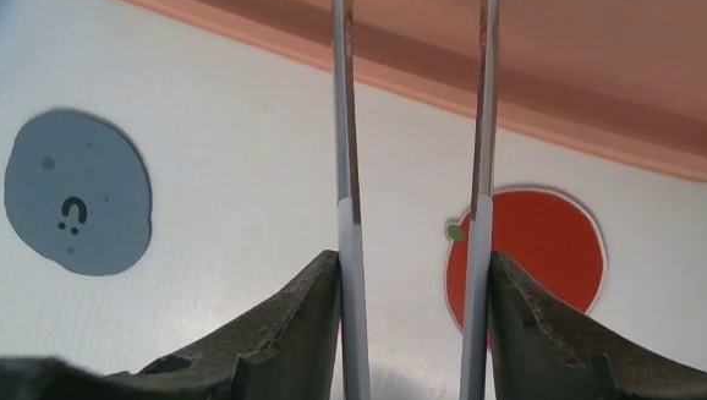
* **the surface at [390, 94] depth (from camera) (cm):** 25.9
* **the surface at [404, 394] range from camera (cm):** 28.4
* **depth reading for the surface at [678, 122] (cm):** 21.7
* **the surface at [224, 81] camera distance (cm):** 27.4
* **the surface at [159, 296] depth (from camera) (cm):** 30.2
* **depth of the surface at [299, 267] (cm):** 28.3
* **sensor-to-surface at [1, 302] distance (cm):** 32.2
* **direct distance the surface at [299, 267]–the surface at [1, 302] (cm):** 17.5
